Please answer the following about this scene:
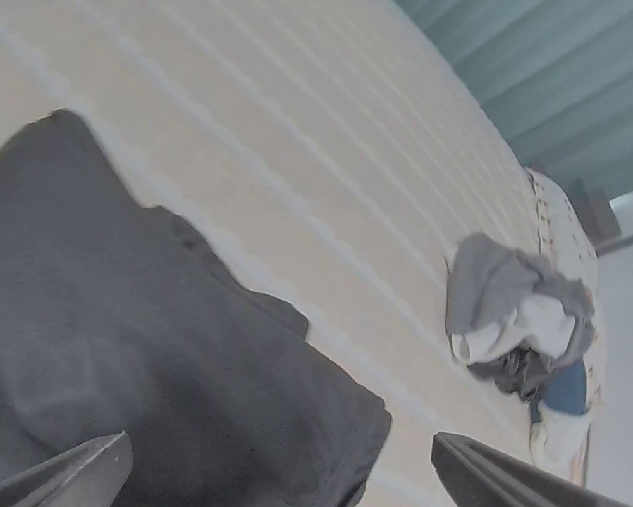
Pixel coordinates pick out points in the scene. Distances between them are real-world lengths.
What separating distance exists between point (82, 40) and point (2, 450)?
285 millimetres

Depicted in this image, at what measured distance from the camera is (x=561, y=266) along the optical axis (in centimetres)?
74.6

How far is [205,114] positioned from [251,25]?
18.2 cm

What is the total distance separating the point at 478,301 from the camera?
1.213 feet

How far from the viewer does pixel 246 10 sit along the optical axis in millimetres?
351

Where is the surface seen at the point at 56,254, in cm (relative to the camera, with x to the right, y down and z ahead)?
(-12.8, -0.2, 13.3)

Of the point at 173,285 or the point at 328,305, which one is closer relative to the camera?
the point at 173,285

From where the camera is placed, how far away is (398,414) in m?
0.272

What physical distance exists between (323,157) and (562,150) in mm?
1544

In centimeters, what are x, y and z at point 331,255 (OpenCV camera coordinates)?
(1.3, 0.2, 28.3)

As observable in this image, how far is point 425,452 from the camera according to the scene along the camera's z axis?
279 mm

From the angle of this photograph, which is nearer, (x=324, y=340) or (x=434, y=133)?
(x=324, y=340)

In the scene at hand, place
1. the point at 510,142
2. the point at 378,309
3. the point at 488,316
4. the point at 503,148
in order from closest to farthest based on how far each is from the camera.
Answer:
the point at 378,309, the point at 488,316, the point at 503,148, the point at 510,142

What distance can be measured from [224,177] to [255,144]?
0.052 metres

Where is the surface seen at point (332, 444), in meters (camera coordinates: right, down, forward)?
(0.013, 0.127, 0.198)

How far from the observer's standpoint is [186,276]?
17.4 cm

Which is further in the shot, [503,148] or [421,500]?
[503,148]

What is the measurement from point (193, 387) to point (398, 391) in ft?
0.640

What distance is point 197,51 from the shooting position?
0.887ft

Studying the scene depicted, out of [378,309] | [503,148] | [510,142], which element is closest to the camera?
[378,309]

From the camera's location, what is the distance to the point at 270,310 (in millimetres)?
213

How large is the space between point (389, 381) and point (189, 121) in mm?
275

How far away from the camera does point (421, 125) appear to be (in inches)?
21.66
